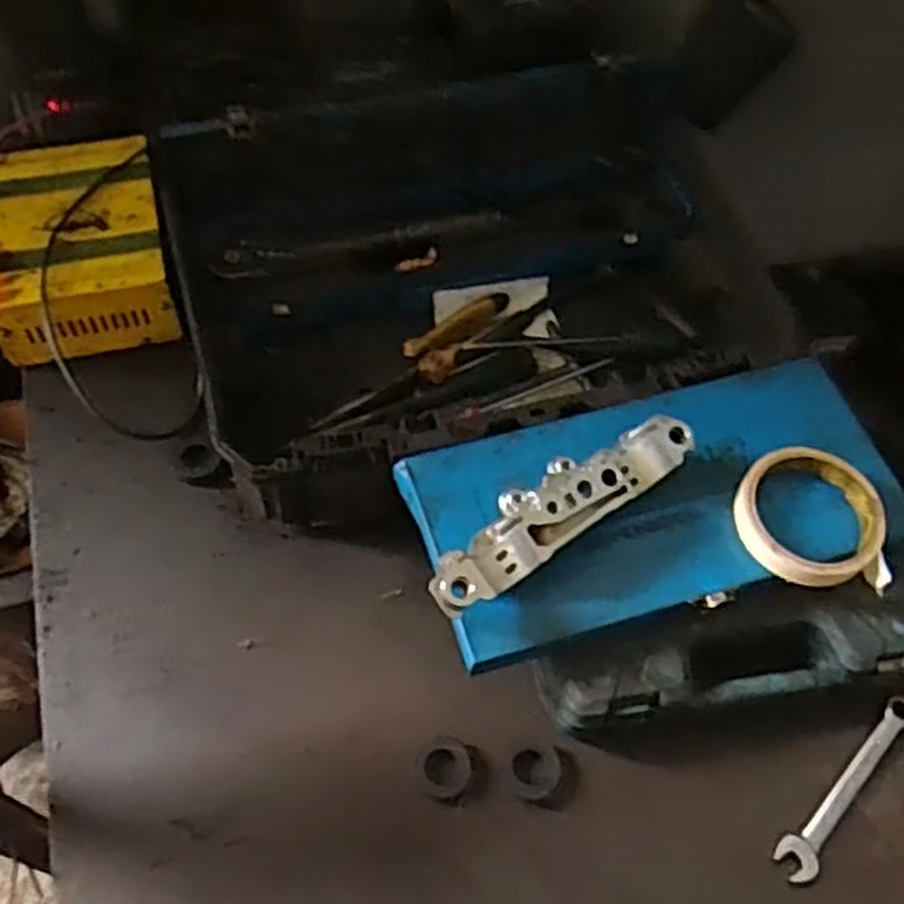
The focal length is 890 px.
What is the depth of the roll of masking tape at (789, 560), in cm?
56.5
